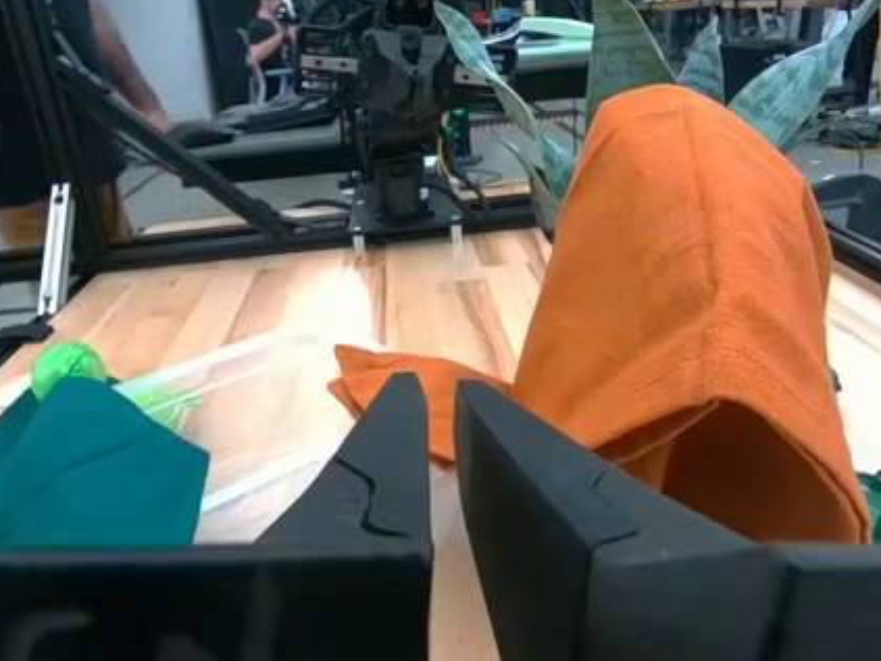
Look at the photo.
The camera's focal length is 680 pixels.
TCP lateral offset to the orange cloth at (671, 370) (cm) ... right 6.4
forward TCP travel left to the orange cloth at (671, 370) (cm) ... 5.4
